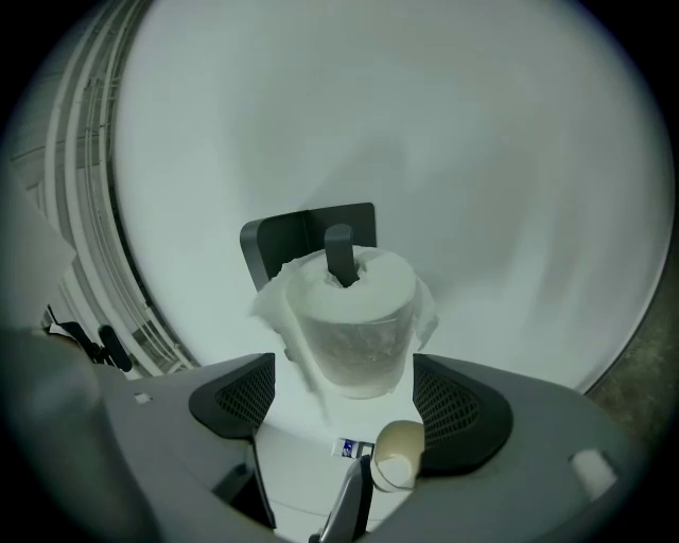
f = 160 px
- depth of pixel (x=438, y=294) (inches): 7.3
- pixel (x=441, y=243) camera range (inches): 6.1
- range to pixel (x=369, y=232) (inches): 6.7
- pixel (x=369, y=232) ↔ pixel (x=438, y=294) distance (inches): 4.7
- pixel (x=370, y=176) camera distance (inches): 5.5
- pixel (x=460, y=187) depth (inches): 4.9
